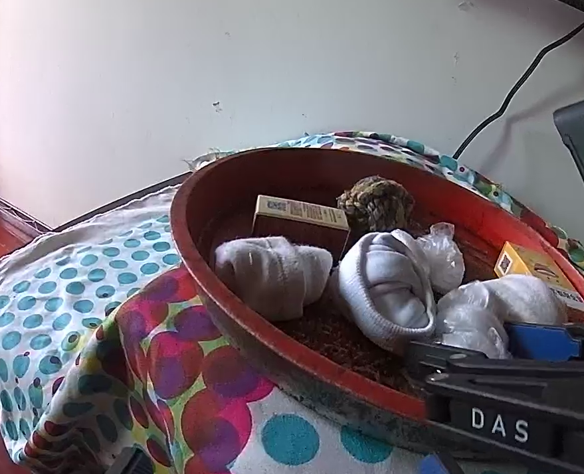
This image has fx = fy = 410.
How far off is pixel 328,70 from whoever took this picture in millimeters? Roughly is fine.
597 mm

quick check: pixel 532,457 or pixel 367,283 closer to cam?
pixel 532,457

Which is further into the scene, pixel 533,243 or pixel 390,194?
pixel 533,243

